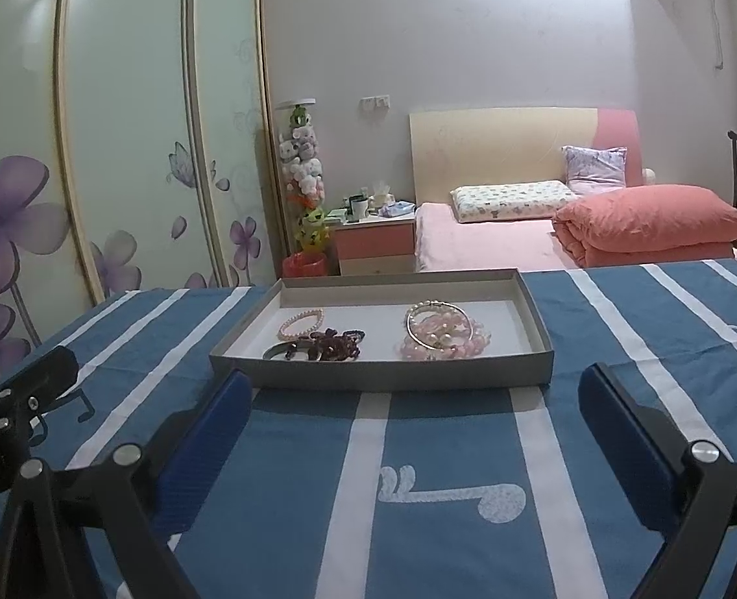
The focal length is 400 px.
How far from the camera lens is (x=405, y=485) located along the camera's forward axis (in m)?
0.252

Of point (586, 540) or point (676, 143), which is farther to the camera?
point (676, 143)

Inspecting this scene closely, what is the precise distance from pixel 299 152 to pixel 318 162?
0.135 m

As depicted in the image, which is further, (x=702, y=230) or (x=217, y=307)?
(x=702, y=230)

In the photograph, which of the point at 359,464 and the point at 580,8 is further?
the point at 580,8

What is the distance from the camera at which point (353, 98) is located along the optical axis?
7.151 feet

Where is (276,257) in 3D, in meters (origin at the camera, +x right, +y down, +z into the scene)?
(-0.582, -0.251, 2.451)

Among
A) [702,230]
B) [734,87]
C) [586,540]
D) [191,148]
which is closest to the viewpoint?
[586,540]

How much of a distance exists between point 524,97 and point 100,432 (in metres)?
2.481

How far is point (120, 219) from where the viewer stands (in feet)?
3.702

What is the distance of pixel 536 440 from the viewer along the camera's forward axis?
265 mm

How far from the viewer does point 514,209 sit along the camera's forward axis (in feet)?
6.038

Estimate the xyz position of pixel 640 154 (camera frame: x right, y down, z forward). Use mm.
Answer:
(1695, -888, 1952)

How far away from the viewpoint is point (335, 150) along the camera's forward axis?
2.321 m

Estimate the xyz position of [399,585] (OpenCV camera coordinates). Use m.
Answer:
(0.011, 0.161, 0.181)

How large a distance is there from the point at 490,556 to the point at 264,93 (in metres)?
2.541

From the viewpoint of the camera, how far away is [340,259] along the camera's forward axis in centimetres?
224.6

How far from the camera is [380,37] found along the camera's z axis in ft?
6.584

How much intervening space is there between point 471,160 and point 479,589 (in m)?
2.287

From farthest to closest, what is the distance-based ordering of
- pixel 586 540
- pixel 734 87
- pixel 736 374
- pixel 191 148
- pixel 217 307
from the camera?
pixel 734 87
pixel 191 148
pixel 217 307
pixel 736 374
pixel 586 540

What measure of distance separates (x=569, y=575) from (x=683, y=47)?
312.1cm

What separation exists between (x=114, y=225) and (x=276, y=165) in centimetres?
146.2

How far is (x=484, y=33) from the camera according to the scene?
6.262 ft
